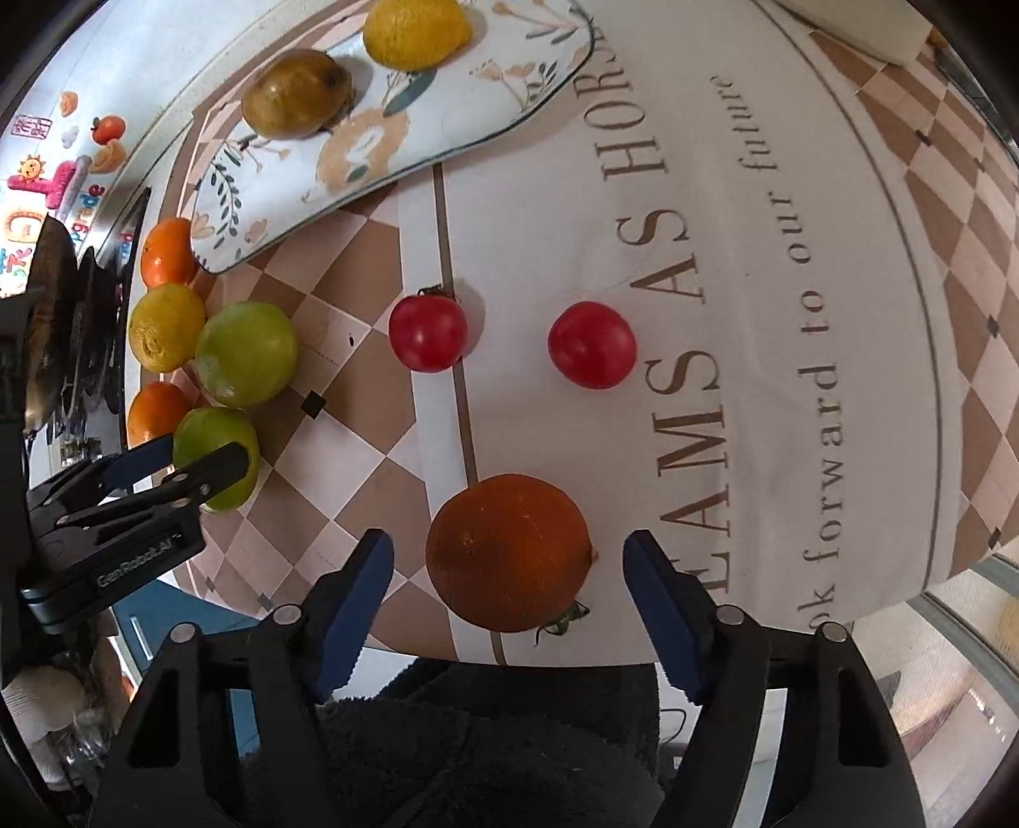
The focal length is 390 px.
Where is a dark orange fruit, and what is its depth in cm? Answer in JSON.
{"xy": [507, 550], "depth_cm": 10.9}
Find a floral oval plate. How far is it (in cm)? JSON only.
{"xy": [260, 188], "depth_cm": 18.2}
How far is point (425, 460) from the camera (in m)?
0.165
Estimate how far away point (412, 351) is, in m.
0.141
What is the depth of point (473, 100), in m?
0.139
